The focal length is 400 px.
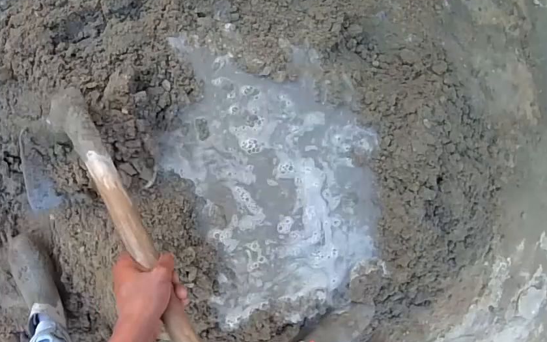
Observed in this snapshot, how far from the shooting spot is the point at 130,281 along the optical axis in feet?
1.454

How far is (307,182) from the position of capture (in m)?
0.861

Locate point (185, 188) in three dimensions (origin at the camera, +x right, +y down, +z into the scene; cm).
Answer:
(-17.6, 3.4, 78.8)

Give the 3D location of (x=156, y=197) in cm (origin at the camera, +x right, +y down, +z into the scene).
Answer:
(-22.4, 4.9, 74.8)

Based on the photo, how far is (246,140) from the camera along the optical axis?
2.687ft

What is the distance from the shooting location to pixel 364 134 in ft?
2.863

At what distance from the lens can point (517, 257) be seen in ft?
3.847

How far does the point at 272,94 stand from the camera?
0.819 meters

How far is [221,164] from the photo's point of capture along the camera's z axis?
2.679 feet

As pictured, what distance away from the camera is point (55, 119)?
0.587 metres

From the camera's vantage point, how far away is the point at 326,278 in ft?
2.960
